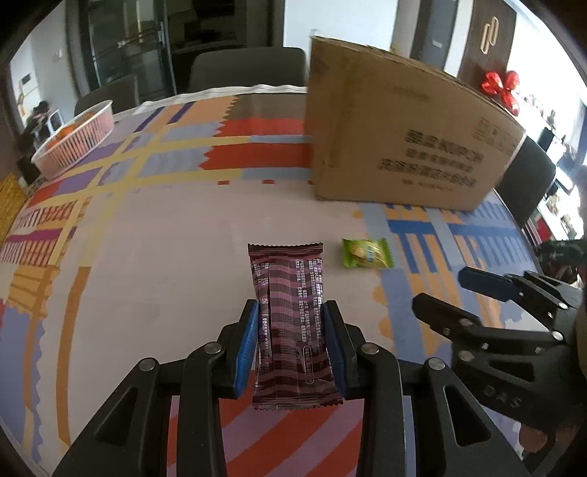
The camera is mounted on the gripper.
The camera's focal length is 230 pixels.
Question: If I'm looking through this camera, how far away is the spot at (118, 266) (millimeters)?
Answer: Approximately 170mm.

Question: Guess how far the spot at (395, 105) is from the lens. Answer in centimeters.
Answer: Approximately 13.0cm.

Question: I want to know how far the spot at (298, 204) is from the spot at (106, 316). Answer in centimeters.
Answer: Approximately 21.3cm.

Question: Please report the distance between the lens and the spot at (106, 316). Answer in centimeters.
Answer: Approximately 14.2cm.

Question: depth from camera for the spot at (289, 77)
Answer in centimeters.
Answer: Approximately 53.9cm.

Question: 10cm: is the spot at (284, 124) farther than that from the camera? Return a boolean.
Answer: True

